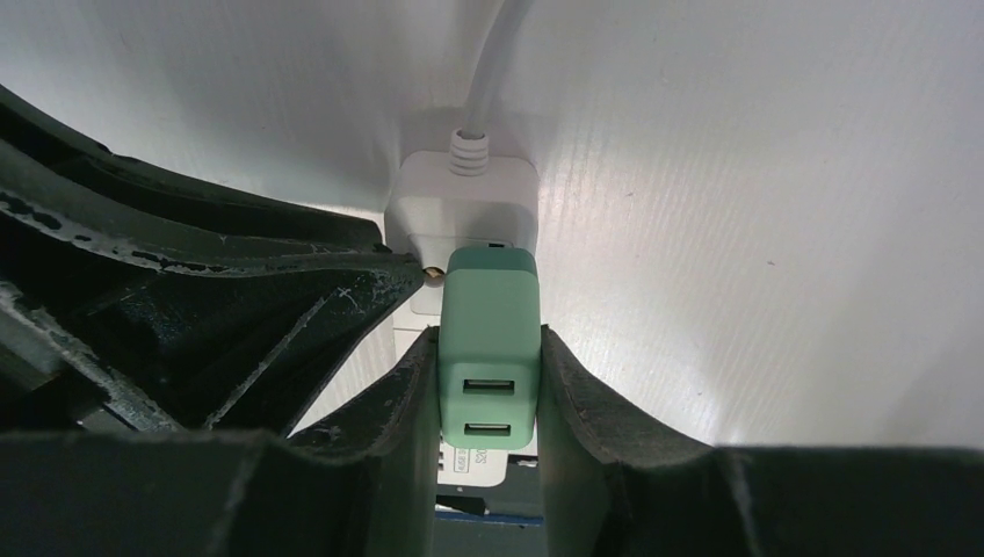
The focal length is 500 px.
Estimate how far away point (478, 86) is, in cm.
15.9
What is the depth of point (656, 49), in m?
0.150
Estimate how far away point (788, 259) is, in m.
0.194
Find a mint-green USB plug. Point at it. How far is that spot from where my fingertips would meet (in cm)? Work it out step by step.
Where the fingertips would meet: pixel (490, 335), depth ~ 14.9 cm
Mint-green USB plug: pixel (490, 312), depth ~ 12.9 cm
Ahead = object depth - fingertip depth = 12.9 - 14.9 = -2.0 cm
Right of the fingertips ~ 0.0 cm
Down from the fingertips ~ -0.8 cm
Total distance = sqrt(ahead**2 + right**2 + down**2) = sqrt((-2.0)**2 + 0.0**2 + (-0.8)**2) = 2.2 cm
